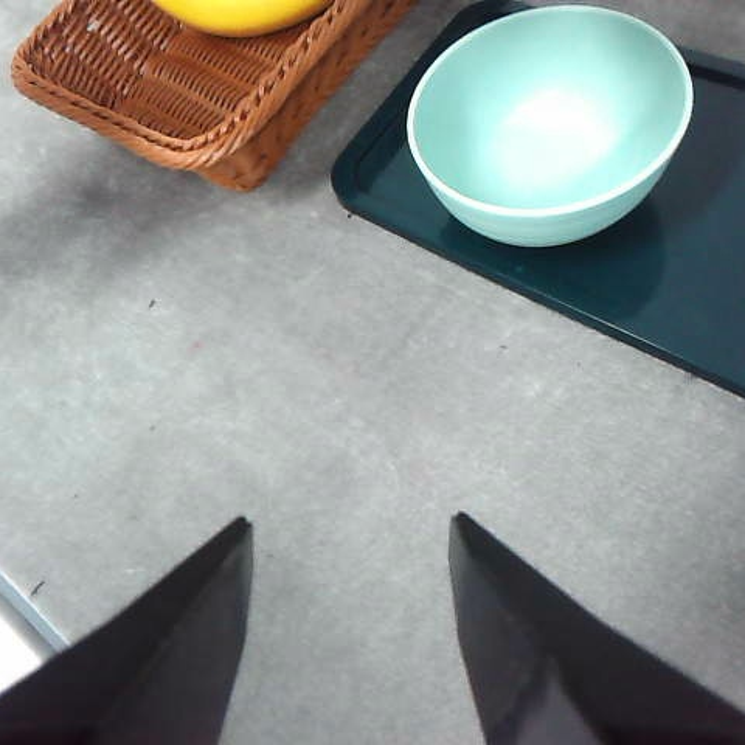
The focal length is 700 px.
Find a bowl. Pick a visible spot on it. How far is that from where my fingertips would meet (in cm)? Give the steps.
Where the fingertips would meet: at (352, 538), depth ~ 12.3 cm
Bowl: at (551, 126), depth ~ 35.8 cm
Ahead = object depth - fingertip depth = 35.8 - 12.3 = 23.5 cm
Right of the fingertips ~ 10.3 cm
Down from the fingertips ~ -15.4 cm
Total distance = sqrt(ahead**2 + right**2 + down**2) = sqrt(23.5**2 + 10.3**2 + (-15.4)**2) = 29.9 cm
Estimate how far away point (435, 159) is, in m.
0.329
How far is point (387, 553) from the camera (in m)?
0.300
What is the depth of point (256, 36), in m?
0.454
